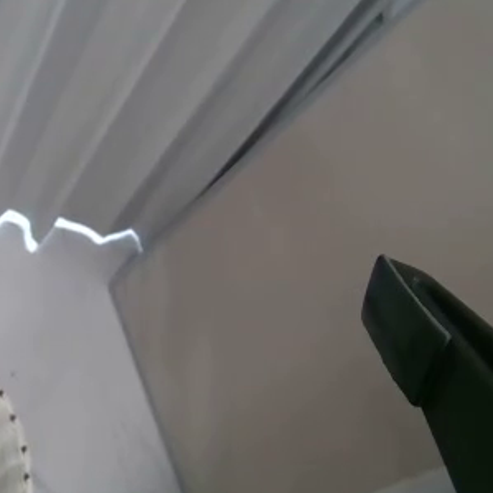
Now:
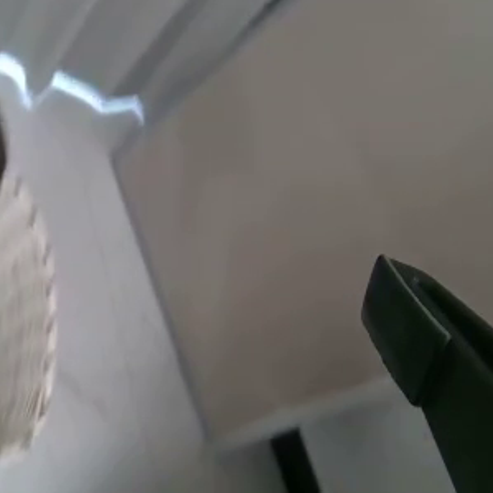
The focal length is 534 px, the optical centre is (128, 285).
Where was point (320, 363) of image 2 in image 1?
[297, 486]
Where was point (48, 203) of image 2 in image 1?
[52, 339]
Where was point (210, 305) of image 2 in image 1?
[200, 427]
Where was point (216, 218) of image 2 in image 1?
[201, 346]
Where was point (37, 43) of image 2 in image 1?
[39, 197]
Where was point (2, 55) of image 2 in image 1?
[9, 211]
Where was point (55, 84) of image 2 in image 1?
[58, 225]
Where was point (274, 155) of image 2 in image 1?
[245, 293]
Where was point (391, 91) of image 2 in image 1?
[336, 243]
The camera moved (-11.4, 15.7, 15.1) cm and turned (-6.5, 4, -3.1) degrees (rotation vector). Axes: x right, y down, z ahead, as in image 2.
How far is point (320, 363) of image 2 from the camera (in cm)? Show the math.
Same point in image 1: (297, 486)
Lens distortion: small
Without the rotation = (297, 486) rotated by (6.5, -4, 3.1) degrees = (243, 424)
Shift in x = 243 − 320 = -77 px
Pixels from centre = 243 − 128 = 115 px
Depth = (focal length × move right − pixels from centre × move ahead) ÷ shift = (534 × (-11.4) − 115 × 15.1) ÷ (-77) = (-6087.6 − 1736.5) ÷ (-77) = -7824.1 ÷ (-77) = 101.6 cm
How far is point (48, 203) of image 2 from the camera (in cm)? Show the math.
Same point in image 1: (52, 339)
Lens distortion: small
Without the rotation = (52, 339) rotated by (6.5, -4, 3.1) degrees = (13, 273)
Shift in y = 273 − 203 = 70 px
Pixels from centre = 273 − 285 = -12 px
Depth = (focal length × move down − pixels from centre × move ahead) ÷ shift = (534 × 15.7 − (-12) × 15.1) ÷ 70 = (8383.8 − (-181.2)) ÷ 70 = 8565 ÷ 70 = 122.4 cm
